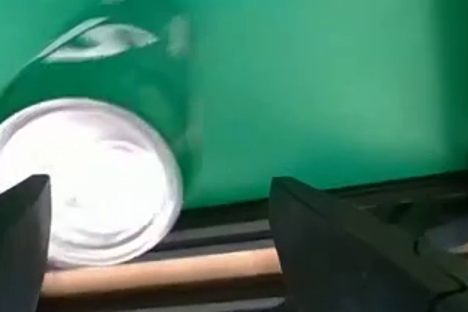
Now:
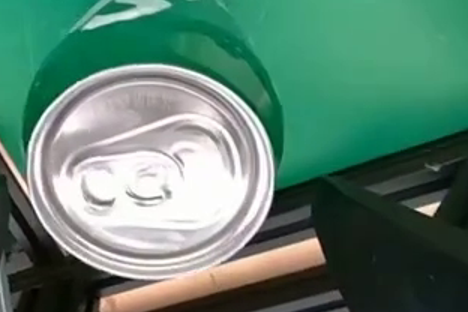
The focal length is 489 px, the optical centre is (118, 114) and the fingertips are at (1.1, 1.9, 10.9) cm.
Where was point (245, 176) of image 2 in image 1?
[156, 195]
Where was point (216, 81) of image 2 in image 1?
[147, 124]
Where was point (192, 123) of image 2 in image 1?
[125, 148]
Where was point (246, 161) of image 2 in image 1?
[162, 183]
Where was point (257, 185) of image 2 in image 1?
[166, 203]
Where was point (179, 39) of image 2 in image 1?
[124, 81]
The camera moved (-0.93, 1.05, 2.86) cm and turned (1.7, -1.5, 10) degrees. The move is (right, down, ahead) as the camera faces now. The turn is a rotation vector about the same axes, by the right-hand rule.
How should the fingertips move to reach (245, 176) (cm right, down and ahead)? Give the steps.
Same point in image 1: (156, 195)
Lens distortion: small
With the camera's turn undone = (156, 195) rotated by (-1.7, 1.5, -10) degrees = (184, 201)
Parallax in x = 184 - 245 = -61 px
Pixels from centre = 184 - 118 = 66 px
Depth = (focal length * move right - pixels from centre * move ahead) / parallax = (489 * (-0.93) - 66 * 2.86) / (-61) = (-454.77 - 188.76) / (-61) = -643.53 / (-61) = 10.5 cm
Right of the camera = (x - centre x) * depth / focal length = (245 - 118) * 10.5 / 489 = 2.7 cm
Down from the camera = (y - centre y) * depth / focal length = (176 - 114) * 10.5 / 489 = 1.3 cm
Offset = (right, down, depth) - fingertips = (2.7, 1.3, 10.5) - (1.1, 1.9, 10.9) = (1.6, -0.6, -0.4) cm
Between the fingers? yes
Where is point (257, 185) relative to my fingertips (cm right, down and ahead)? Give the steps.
Same point in image 1: (166, 203)
Lens distortion: small
With the camera's turn undone = (166, 203) rotated by (-1.7, 1.5, -10) degrees = (195, 207)
Parallax in x = 195 - 257 = -62 px
Pixels from centre = 195 - 118 = 77 px
Depth = (focal length * move right - pixels from centre * move ahead) / parallax = (489 * (-0.93) - 77 * 2.86) / (-62) = (-454.77 - 220.22) / (-62) = -674.99 / (-62) = 10.9 cm
Right of the camera = (x - centre x) * depth / focal length = (257 - 118) * 10.9 / 489 = 3.1 cm
Down from the camera = (y - centre y) * depth / focal length = (185 - 114) * 10.9 / 489 = 1.6 cm
Offset = (right, down, depth) - fingertips = (3.1, 1.6, 10.9) - (1.1, 1.9, 10.9) = (2.0, -0.3, 0.0) cm
Between the fingers? maybe
